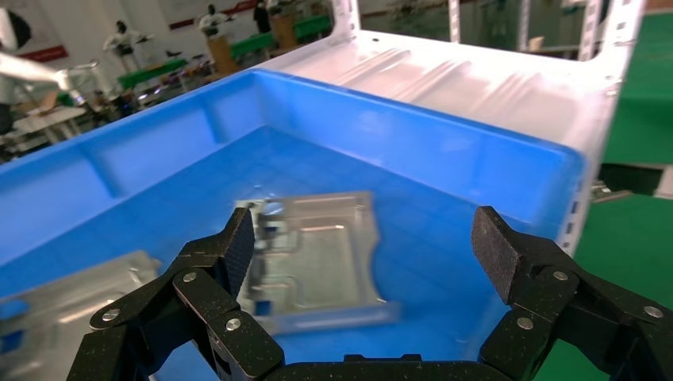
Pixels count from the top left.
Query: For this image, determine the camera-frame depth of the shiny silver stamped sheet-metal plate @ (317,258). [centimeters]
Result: Around 26.4 centimeters.
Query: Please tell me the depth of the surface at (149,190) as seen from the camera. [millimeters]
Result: Around 348 millimeters.
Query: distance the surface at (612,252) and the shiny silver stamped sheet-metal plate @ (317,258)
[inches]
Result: Around 21.4 inches.
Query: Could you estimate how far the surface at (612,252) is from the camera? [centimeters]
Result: Around 55.2 centimeters.
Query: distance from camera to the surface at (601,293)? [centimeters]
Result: Around 9.7 centimeters.
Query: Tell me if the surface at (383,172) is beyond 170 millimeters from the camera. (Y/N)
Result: Y.
